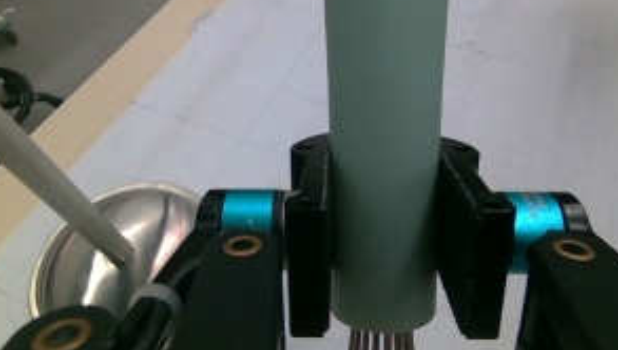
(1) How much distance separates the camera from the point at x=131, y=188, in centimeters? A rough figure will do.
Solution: 41 cm
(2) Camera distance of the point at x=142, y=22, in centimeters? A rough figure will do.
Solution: 161 cm
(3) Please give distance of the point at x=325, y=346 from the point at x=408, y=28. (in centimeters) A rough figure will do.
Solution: 29 cm
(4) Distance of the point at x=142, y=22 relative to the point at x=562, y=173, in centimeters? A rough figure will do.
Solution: 155 cm
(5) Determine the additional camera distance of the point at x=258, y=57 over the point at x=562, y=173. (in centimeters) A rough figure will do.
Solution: 11 cm
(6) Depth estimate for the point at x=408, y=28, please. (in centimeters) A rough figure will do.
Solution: 8 cm
